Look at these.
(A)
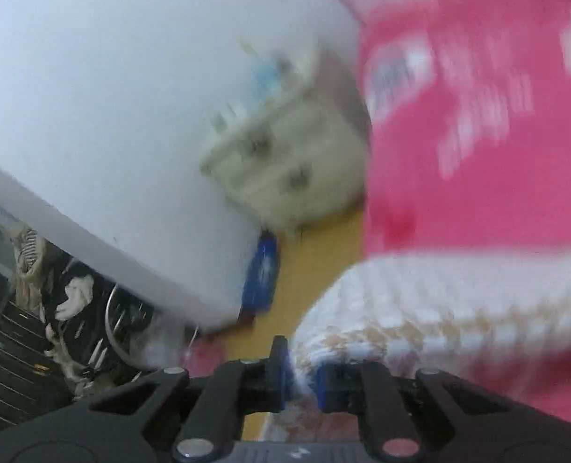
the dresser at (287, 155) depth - 107 centimetres.
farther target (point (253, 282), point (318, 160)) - Point (253, 282).
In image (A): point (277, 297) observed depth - 132 centimetres.
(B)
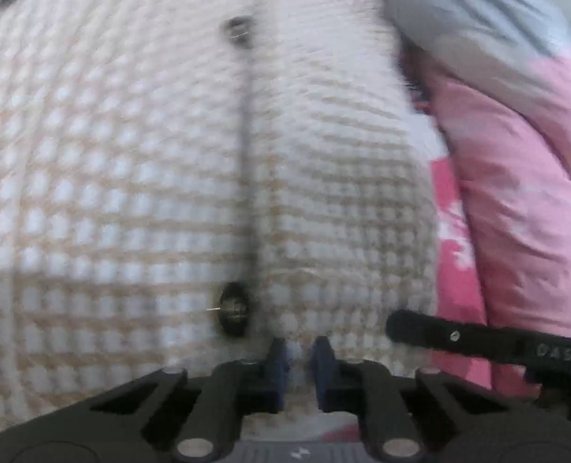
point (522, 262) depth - 33 centimetres.
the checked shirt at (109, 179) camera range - 12 centimetres.
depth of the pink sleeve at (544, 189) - 30 centimetres.
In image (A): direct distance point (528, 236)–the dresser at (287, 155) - 87 centimetres.
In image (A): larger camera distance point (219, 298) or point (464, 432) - Point (219, 298).
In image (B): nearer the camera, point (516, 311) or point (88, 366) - Point (88, 366).
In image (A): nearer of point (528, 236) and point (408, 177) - Point (528, 236).
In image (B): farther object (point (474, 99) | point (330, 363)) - Point (474, 99).
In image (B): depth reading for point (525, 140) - 31 centimetres.
